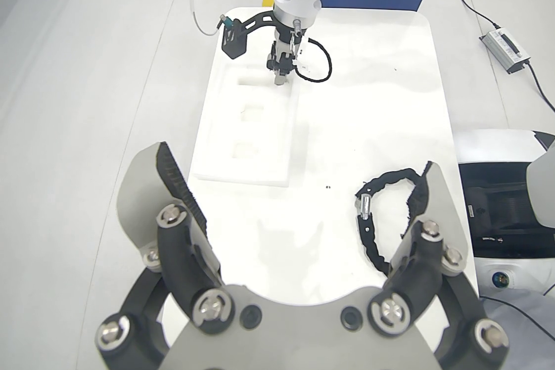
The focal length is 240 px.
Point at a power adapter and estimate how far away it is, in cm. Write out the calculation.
Position in the image: (500, 42)
Edges: (491, 31), (522, 68)
Span in pixels = √((522 - 491)² + (68 - 31)²) = 48 px
True span ≈ 28.5 cm
Depth = focal length · true span / span in pixels = 240 · 28.5 / 48 = 142.5 cm
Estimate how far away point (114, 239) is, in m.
1.01
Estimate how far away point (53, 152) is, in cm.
116.3
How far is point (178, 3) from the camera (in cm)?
152.4
